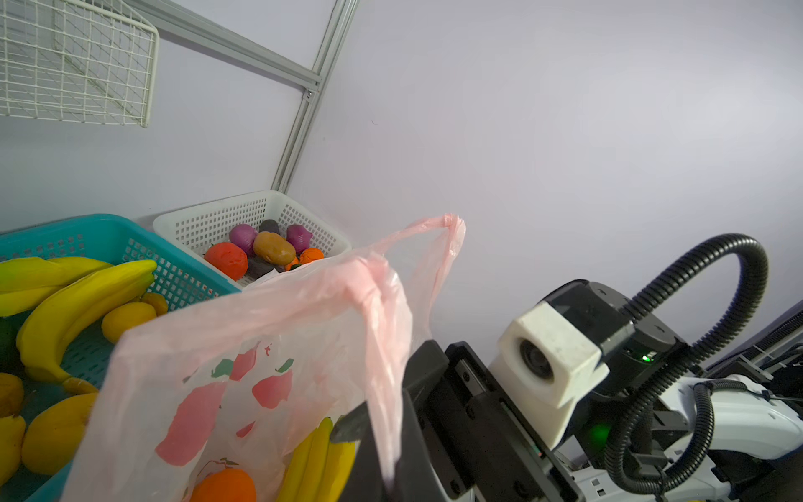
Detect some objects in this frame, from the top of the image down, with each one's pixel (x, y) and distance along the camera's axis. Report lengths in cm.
1. white plastic basket: [194, 229]; 54.5 cm
2. purple onion: [297, 235]; 70.0 cm
3. purple onion: [243, 236]; 61.5 cm
4. orange fruit: [309, 255]; 68.8 cm
5. teal plastic basket: [183, 280]; 43.2 cm
6. yellow lemon: [159, 303]; 42.4 cm
7. yellow lemon: [123, 318]; 37.7 cm

